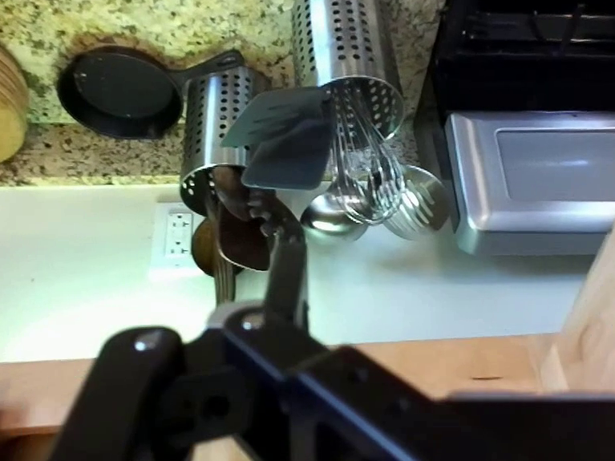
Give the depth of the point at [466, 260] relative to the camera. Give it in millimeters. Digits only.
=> 793
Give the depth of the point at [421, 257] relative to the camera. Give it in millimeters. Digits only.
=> 793
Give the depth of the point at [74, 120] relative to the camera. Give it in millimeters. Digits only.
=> 864
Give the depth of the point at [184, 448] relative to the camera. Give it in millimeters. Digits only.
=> 117
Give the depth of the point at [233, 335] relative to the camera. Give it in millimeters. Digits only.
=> 113
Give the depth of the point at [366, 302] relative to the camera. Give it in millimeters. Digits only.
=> 755
